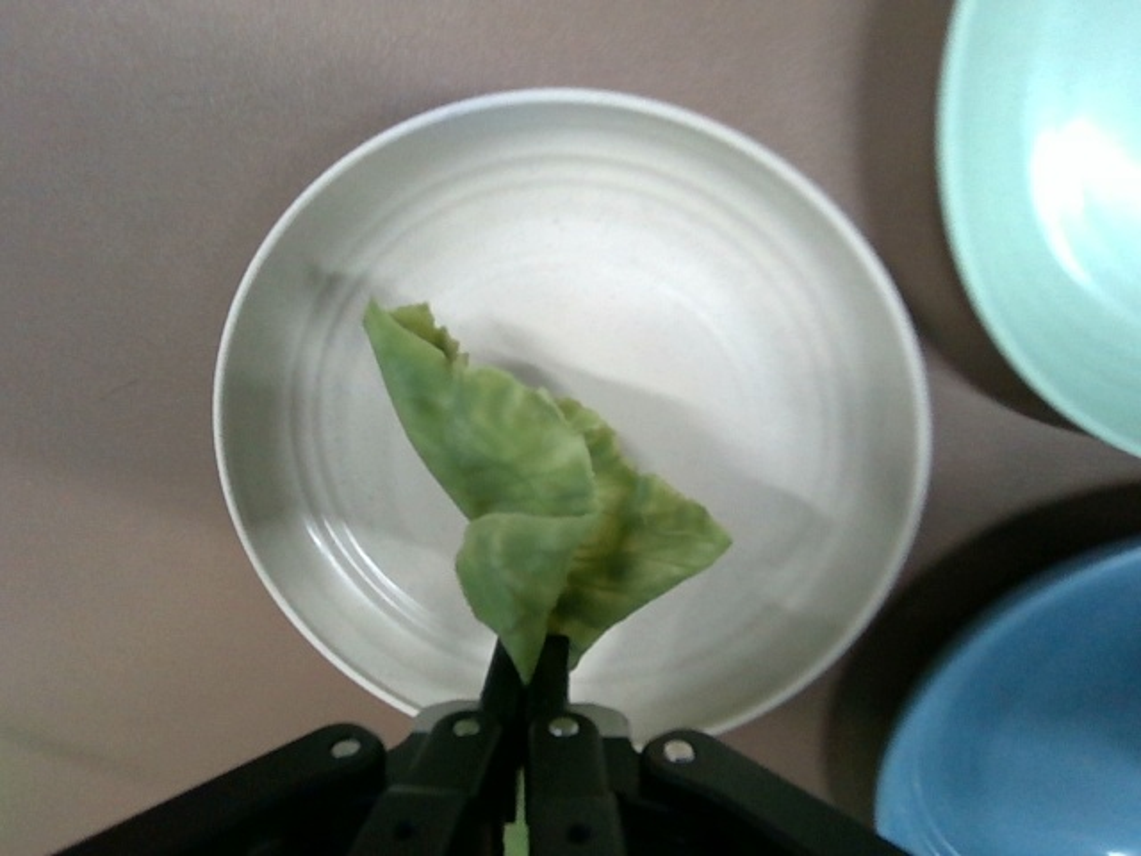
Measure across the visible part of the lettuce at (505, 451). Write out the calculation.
Actual span ≈ 8.5 cm
Edge pixels: (394, 309), (631, 613)
Apparent span = sqrt((631 - 394)^2 + (613 - 309)^2) = 385 px
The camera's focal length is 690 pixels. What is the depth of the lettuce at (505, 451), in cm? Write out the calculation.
Depth = focal length * actual span / apparent span = 690 * 8.5 / 385 = 15.2 cm
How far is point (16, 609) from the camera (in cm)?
25.8
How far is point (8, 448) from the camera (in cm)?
23.4
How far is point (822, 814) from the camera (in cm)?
9.6
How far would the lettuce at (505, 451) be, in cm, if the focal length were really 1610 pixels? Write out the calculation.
Depth = focal length * actual span / apparent span = 1610 * 8.5 / 385 = 35.5 cm
